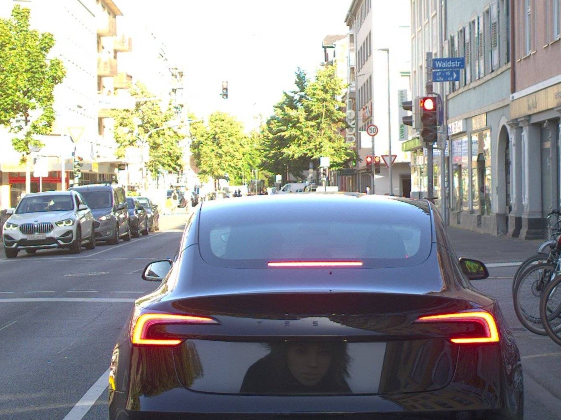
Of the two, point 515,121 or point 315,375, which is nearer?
point 315,375

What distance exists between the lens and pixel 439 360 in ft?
19.0

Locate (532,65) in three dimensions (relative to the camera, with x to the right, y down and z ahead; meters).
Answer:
(6.82, -3.87, 38.42)

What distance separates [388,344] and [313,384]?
1.11 feet

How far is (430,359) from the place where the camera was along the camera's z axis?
5.69m

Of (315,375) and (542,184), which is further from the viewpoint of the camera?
(542,184)

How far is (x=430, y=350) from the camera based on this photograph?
573 centimetres

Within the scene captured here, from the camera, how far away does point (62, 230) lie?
34.5 metres

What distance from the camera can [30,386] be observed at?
10.9 metres

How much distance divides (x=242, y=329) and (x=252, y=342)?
12 cm

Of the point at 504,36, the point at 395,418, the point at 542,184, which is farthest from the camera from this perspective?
the point at 504,36

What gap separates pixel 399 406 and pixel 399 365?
16 cm

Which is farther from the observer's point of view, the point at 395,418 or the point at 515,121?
the point at 515,121

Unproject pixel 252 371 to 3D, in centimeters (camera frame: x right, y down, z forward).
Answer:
(-11, 64, 571)

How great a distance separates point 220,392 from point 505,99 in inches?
1508

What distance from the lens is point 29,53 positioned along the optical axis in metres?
44.7

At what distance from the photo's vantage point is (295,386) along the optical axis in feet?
18.6

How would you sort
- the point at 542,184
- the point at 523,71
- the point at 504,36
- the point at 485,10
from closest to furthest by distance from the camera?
the point at 542,184 < the point at 523,71 < the point at 504,36 < the point at 485,10

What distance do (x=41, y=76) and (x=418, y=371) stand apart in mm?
40609

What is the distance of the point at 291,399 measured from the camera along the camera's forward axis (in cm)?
569

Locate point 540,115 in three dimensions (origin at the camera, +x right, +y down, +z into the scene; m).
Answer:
(6.74, -2.43, 36.87)

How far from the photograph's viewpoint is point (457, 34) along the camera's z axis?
5620cm

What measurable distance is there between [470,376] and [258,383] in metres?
0.86
